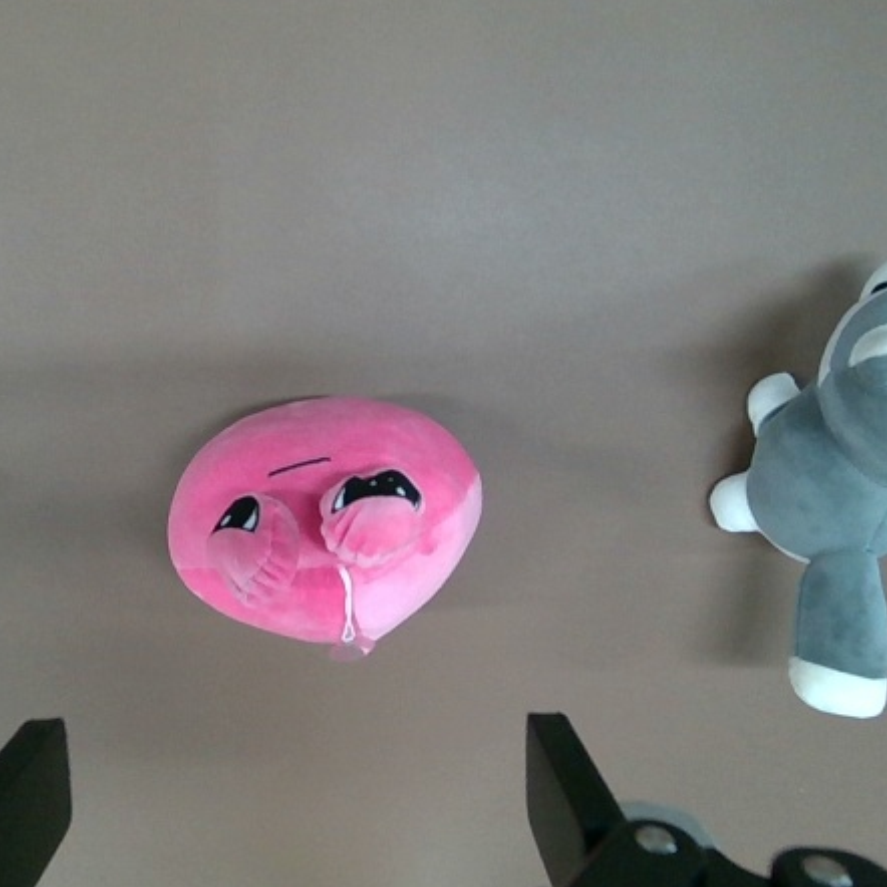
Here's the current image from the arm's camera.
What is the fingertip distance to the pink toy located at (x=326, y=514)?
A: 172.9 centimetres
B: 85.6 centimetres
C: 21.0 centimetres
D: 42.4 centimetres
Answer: C
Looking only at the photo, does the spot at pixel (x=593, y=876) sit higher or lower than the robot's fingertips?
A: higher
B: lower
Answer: B
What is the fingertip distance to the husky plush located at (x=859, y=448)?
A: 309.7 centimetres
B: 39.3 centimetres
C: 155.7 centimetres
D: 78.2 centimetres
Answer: B
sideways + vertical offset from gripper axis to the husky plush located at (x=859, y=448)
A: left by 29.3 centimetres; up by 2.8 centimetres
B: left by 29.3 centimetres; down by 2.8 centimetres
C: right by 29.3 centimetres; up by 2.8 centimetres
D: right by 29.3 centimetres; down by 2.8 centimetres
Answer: C
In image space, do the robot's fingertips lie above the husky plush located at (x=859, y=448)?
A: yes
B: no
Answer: B
